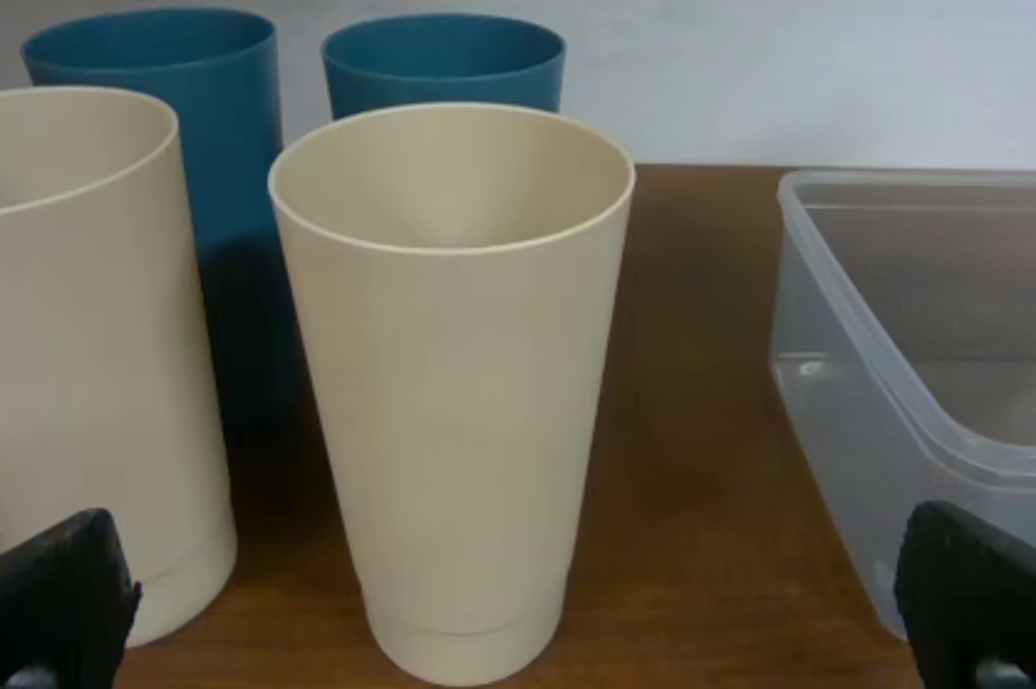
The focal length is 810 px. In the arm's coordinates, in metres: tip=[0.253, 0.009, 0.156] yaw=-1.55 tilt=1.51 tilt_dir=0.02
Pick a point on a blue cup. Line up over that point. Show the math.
Blue cup: pixel (467, 55)
Going straight down, the gripper lands: below the picture
Error right in the picture ≈ -0.023 m
Error up in the picture ≈ 0.267 m
Picture right, in the arm's axes = (cos(yaw), sin(yaw)) = (cos(-1.55), sin(-1.55)) = (0.021, -1.000)
Picture up, in the arm's axes = (-sin(yaw), cos(yaw)) = (1.000, 0.021)
Move = error right × picture right + error up × picture up = -0.023 × (0.021, -1.000) + 0.267 × (1.000, 0.021) = (0.267, 0.029) m
New position = tip + move = (0.253, 0.009) + (0.267, 0.029) = (0.520, 0.038) m
Distance to move = √(0.267² + 0.029²) = 0.269 m
Lined up before the move (within 0.02 m)? 0.269 ≥ 0.02, so no
